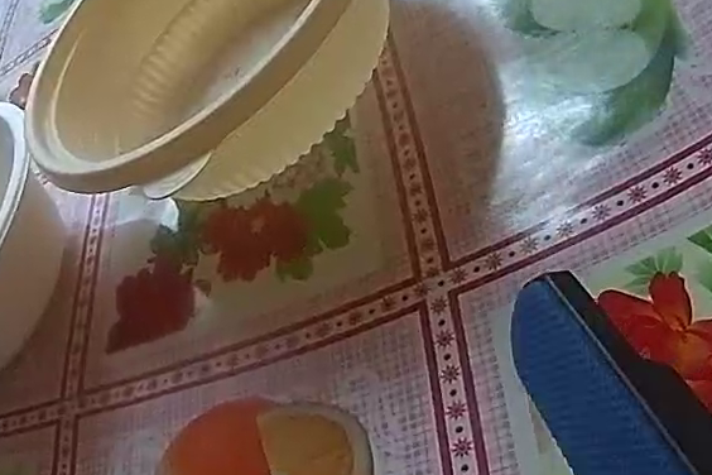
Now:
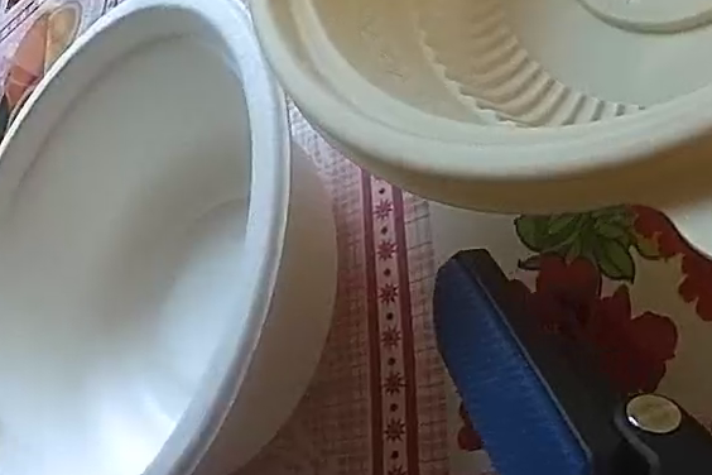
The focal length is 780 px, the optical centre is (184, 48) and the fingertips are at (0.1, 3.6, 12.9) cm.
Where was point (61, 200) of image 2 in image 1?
out of view
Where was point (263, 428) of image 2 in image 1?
out of view
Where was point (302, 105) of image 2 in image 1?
[37, 163]
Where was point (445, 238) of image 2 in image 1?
[117, 251]
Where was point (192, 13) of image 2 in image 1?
[1, 119]
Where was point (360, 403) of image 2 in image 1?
[63, 339]
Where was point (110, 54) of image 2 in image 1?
out of view
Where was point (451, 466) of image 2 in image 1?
[101, 363]
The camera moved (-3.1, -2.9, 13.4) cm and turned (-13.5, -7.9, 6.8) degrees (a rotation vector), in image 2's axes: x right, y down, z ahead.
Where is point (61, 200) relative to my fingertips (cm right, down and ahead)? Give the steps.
Same point in image 1: out of view, so can't triangulate
Estimated depth ≈ 20.5 cm
Right of the camera = (x - centre x) × depth / focal length = (61 - 184) × 20.5 / 780 = -3.2 cm
Down from the camera = (y - centre y) × depth / focal length = (200 - 48) × 20.5 / 780 = 4.0 cm
From the fingertips = (right, down, depth) - fingertips = (-3.2, 4.0, 20.5) - (0.1, 3.6, 12.9) = (-3.3, 0.4, 7.6) cm
If I closed now, would that point be between the fingertips? no
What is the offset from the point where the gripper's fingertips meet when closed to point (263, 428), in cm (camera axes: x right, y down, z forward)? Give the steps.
Same point in image 1: out of view, so can't triangulate
Estimated depth ≈ 13.3 cm
Right of the camera ≈ 1.5 cm
Down from the camera ≈ 7.1 cm
From the fingertips = (right, down, depth) - fingertips = (1.5, 7.1, 13.3) - (0.1, 3.6, 12.9) = (1.4, 3.5, 0.4) cm
If I closed now, would that point be between the fingertips? no
